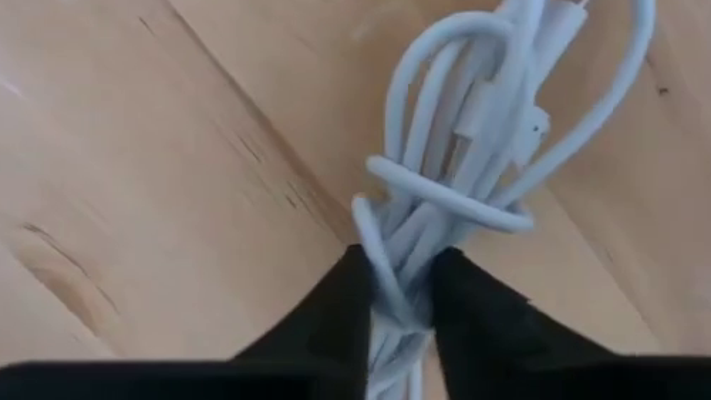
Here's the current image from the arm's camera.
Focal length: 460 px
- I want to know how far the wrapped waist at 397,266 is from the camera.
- 102 mm.
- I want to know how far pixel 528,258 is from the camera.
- 130 mm.
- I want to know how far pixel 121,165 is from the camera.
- 133 mm.
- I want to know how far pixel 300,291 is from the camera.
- 140 mm.
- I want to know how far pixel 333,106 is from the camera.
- 122 mm.
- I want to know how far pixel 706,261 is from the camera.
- 126 mm.
